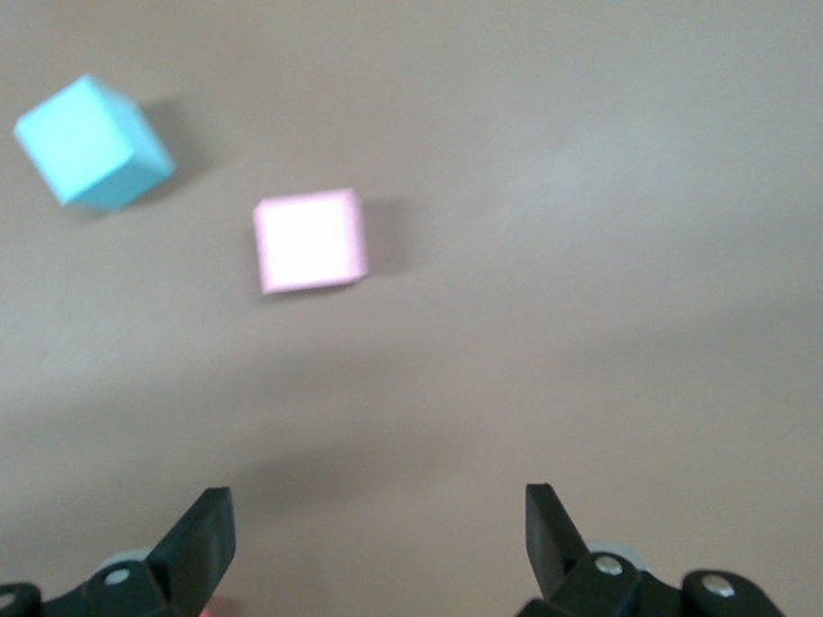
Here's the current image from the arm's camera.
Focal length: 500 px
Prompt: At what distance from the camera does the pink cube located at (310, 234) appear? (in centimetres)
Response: 33.5 centimetres

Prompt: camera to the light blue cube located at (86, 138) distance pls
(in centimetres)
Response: 33.1 centimetres

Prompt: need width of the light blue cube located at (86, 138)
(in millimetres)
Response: 86 millimetres

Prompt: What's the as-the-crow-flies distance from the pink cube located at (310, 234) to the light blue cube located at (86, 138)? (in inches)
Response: 6.4 inches

